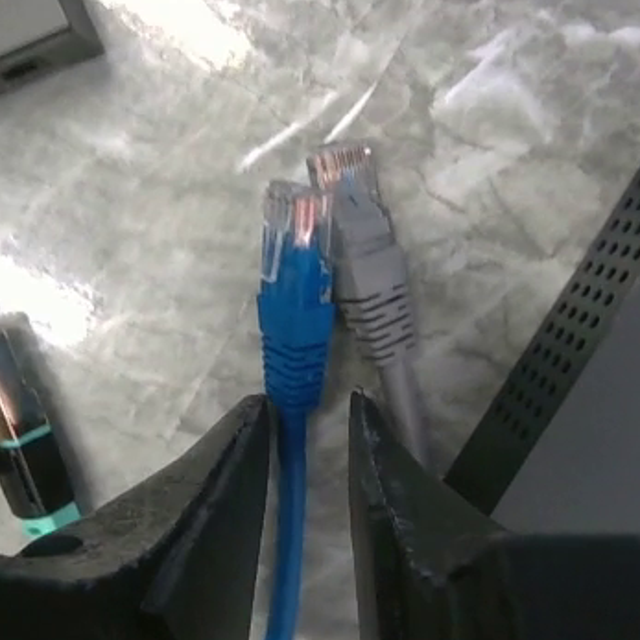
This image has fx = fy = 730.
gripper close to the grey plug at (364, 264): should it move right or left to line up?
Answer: right
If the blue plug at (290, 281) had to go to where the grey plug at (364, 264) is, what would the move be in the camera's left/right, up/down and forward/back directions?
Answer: right by 0.5 inches / up by 0.1 inches / forward by 0.3 inches
